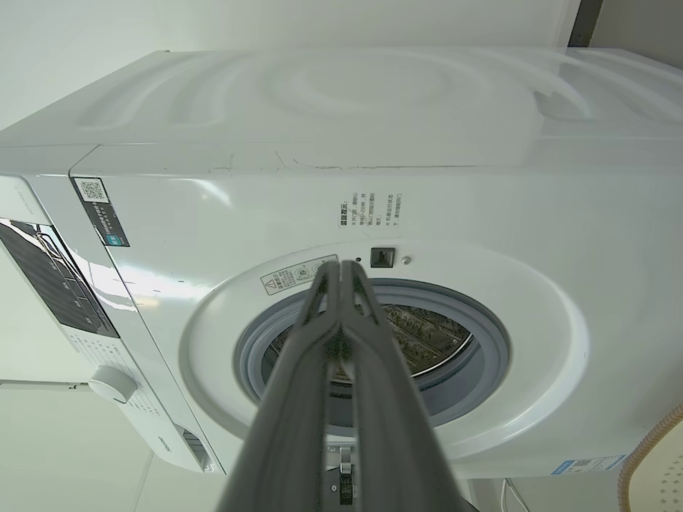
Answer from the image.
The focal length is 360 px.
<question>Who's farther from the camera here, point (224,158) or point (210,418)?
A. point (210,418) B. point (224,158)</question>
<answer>A.</answer>
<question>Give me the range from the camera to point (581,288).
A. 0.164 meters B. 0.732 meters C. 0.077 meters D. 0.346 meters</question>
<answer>D.</answer>
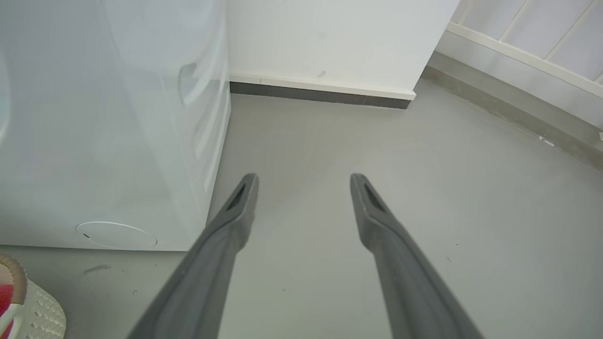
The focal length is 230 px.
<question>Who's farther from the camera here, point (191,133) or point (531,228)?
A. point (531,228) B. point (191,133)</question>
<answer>A.</answer>
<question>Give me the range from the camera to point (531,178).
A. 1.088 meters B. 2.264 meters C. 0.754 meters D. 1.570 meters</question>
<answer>C.</answer>
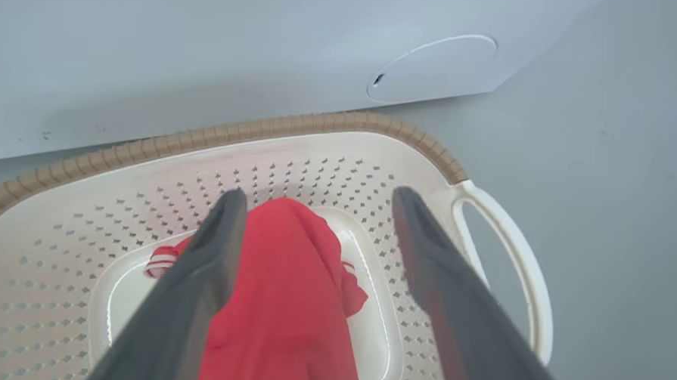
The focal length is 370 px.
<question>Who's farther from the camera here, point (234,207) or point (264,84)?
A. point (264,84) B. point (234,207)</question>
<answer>A.</answer>
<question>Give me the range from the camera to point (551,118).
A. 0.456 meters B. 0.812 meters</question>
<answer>A.</answer>
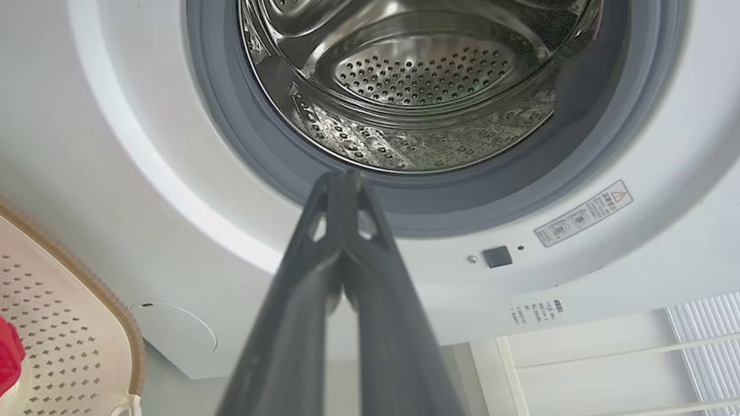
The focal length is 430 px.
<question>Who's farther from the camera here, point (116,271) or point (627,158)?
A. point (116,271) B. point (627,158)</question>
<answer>A.</answer>
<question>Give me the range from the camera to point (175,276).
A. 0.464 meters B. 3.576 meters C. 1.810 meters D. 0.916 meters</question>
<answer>A.</answer>
